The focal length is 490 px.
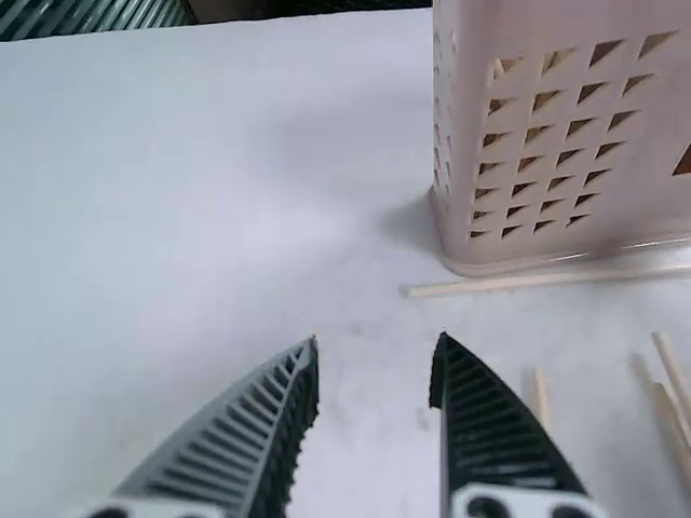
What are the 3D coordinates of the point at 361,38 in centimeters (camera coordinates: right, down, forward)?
(1.1, -17.4, 38.1)

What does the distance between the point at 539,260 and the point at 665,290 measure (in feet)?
0.190

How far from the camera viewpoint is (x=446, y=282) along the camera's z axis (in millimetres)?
255

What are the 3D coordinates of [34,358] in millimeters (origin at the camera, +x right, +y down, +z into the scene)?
(-172, 54, 269)

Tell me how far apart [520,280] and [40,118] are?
15.17 inches

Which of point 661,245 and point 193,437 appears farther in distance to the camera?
point 661,245

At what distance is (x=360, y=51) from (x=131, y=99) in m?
0.184

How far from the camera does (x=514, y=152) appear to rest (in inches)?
7.41

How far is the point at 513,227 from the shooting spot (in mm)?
231

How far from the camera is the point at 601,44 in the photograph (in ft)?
0.503

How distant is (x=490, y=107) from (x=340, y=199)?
0.138m

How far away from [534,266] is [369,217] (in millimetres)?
94

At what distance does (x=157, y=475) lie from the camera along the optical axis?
0.081 m

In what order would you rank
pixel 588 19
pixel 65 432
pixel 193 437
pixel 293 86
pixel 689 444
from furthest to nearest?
pixel 293 86 > pixel 65 432 > pixel 689 444 > pixel 588 19 > pixel 193 437

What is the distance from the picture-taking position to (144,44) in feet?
1.403

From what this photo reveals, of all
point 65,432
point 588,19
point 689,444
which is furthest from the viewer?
point 65,432

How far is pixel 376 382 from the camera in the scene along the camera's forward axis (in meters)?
0.232

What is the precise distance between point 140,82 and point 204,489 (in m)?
0.394

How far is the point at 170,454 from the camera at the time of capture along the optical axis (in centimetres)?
8.6

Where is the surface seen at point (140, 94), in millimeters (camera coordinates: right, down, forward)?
(-164, -133, 389)

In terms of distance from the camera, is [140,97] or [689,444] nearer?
[689,444]

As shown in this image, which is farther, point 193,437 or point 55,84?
point 55,84

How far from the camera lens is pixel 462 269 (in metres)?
0.256
